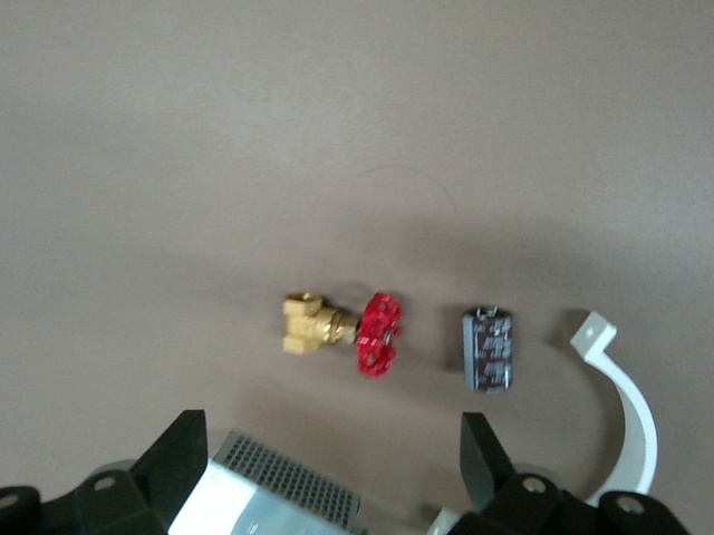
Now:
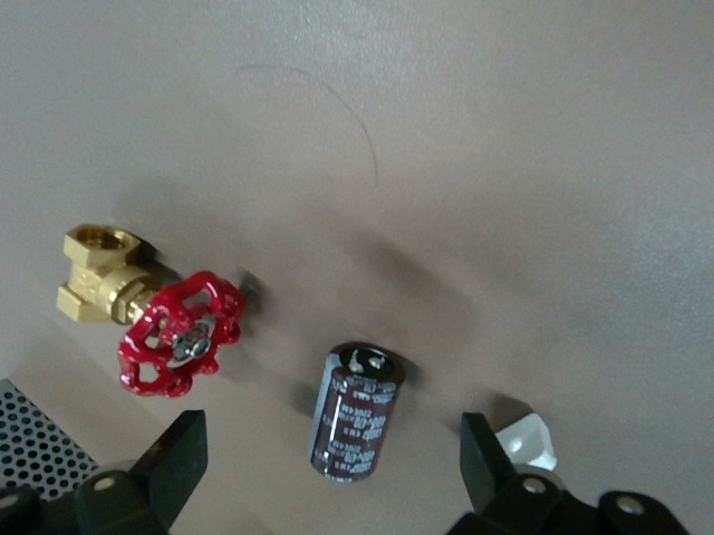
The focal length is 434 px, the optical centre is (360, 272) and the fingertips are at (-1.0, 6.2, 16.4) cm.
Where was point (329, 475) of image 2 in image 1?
[490, 389]
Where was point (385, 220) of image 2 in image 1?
[466, 231]
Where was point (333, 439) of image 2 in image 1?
[485, 364]
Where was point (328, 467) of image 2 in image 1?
[487, 385]
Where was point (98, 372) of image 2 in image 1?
[302, 397]
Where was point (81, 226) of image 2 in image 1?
[288, 294]
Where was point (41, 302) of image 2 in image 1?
[253, 363]
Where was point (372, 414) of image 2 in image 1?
[503, 339]
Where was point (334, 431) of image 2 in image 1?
[485, 359]
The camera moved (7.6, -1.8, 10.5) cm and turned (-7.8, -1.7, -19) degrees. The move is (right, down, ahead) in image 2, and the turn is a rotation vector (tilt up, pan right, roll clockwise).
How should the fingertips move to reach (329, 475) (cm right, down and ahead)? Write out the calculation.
Match in image 1: (490, 389)
Lens distortion: small
With the camera's turn undone = (490, 389) rotated by (7.8, 1.7, 19) degrees = (465, 366)
Parallax in x = 465 − 329 = 136 px
Pixels from centre = 465 − 360 = 105 px
Depth = (focal length × move right − pixels from centre × move ahead) / parallax = (434 × 7.6 − 105 × 10.5) / 136 = (3298.4 − 1102.5) / 136 = 2195.9 / 136 = 16.1 cm
Right of the camera = (x − centre x) × depth / focal length = (329 − 360) × 16.1 / 434 = -1.2 cm
Down from the camera = (y − centre y) × depth / focal length = (475 − 272) × 16.1 / 434 = 7.5 cm
Offset = (right, down, depth) − fingertips = (-1.2, 7.5, 16.1) − (-1.0, 6.2, 16.4) = (-0.2, 1.3, -0.3) cm
Would the fingertips close on that exact spot? maybe
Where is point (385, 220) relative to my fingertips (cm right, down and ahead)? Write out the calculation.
Match in image 1: (466, 231)
Lens distortion: small
With the camera's turn undone = (466, 231) rotated by (7.8, 1.7, 19) degrees = (499, 211)
Parallax in x = 499 − 385 = 114 px
Pixels from centre = 499 − 360 = 139 px
Depth = (focal length × move right − pixels from centre × move ahead) / parallax = (434 × 7.6 − 139 × 10.5) / 114 = (3298.4 − 1459.5) / 114 = 1838.9 / 114 = 16.1 cm
Right of the camera = (x − centre x) × depth / focal length = (385 − 360) × 16.1 / 434 = 0.9 cm
Down from the camera = (y − centre y) × depth / focal length = (220 − 272) × 16.1 / 434 = -1.9 cm
Offset = (right, down, depth) − fingertips = (0.9, -1.9, 16.1) − (-1.0, 6.2, 16.4) = (1.9, -8.1, -0.3) cm
Would the fingertips close on that exact spot? no
